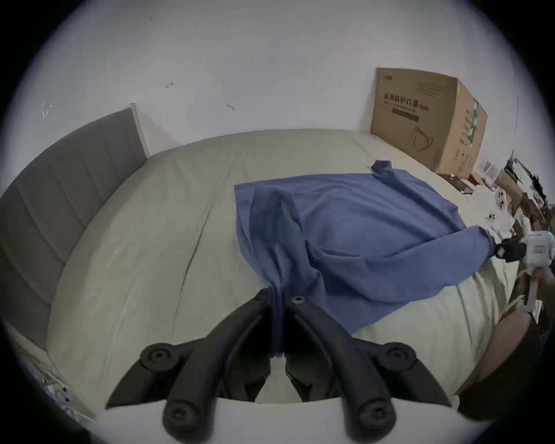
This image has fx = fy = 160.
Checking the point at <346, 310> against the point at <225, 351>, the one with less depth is the point at <225, 351>.
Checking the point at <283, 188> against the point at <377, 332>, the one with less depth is the point at <377, 332>.
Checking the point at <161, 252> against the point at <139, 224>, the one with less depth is the point at <161, 252>.
